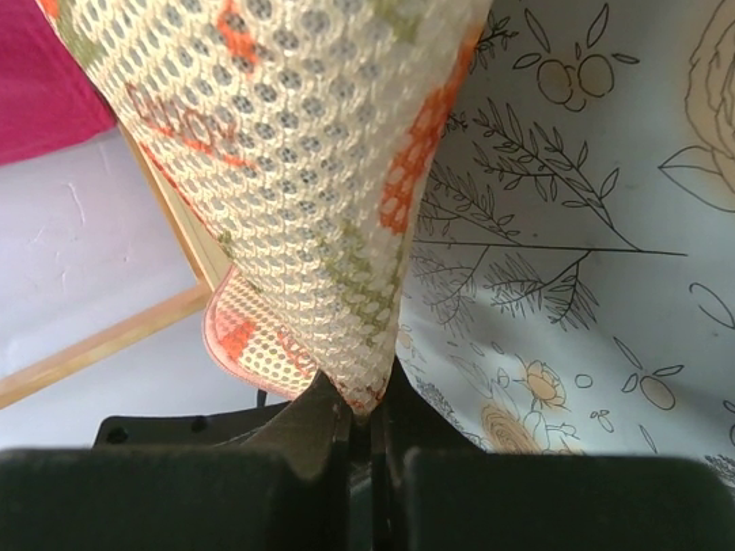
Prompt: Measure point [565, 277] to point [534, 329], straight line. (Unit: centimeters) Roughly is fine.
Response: 3 centimetres.

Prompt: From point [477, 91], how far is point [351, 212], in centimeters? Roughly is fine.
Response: 8 centimetres.

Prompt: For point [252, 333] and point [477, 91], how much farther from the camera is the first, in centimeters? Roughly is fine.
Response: 4 centimetres.

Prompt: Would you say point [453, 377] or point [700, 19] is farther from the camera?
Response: Point [453, 377].

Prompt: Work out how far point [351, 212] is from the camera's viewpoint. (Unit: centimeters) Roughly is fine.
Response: 7 centimetres.

